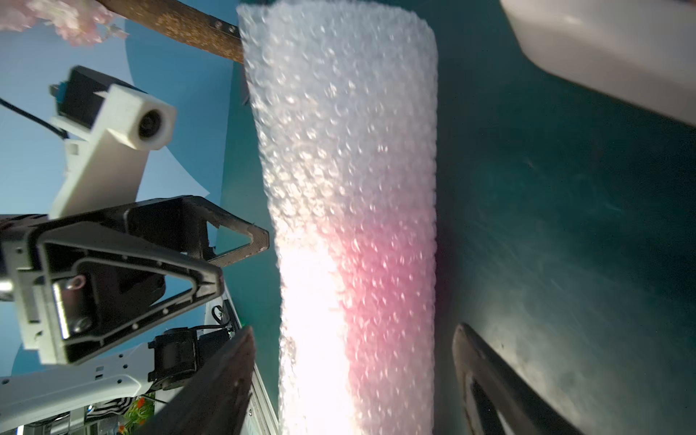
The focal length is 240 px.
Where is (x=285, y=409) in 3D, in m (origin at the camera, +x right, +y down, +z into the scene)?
(-0.035, 0.105, 0.136)

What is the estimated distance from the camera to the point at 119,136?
0.149 m

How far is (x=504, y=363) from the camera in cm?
7.5

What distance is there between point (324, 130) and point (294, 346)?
0.341 feet

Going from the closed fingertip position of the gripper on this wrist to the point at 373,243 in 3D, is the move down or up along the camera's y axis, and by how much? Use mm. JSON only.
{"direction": "up", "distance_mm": 35}

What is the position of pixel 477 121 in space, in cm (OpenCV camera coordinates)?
(8.2, -5.0, 15.2)

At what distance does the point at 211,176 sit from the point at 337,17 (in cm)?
68.8

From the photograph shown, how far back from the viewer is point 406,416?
0.431 ft

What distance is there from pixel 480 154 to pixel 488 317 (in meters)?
0.092

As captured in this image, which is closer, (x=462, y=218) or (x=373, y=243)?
(x=373, y=243)

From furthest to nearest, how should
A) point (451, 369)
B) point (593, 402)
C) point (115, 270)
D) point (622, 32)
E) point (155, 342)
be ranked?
point (155, 342) > point (451, 369) > point (115, 270) > point (593, 402) > point (622, 32)

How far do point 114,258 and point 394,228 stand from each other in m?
0.154

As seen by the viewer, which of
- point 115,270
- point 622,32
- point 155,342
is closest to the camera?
point 622,32

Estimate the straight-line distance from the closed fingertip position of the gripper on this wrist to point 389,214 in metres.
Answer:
0.057

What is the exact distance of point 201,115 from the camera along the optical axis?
634 millimetres

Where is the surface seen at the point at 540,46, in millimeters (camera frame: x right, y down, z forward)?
(88, -68, 111)

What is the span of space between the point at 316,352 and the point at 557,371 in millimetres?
121

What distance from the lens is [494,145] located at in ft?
0.475

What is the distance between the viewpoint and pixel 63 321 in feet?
0.383

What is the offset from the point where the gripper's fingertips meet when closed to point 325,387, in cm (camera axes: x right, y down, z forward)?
(-1.6, 3.6, 3.2)

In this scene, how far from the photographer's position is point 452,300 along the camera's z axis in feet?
0.532

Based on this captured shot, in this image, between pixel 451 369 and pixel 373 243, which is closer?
pixel 373 243

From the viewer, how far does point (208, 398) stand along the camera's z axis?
0.225ft

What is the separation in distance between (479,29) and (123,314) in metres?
0.265

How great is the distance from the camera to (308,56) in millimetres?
103

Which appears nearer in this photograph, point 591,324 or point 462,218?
point 591,324

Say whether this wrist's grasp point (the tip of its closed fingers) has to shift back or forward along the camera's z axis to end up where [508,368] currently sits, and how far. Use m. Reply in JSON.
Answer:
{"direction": "back", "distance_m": 0.022}
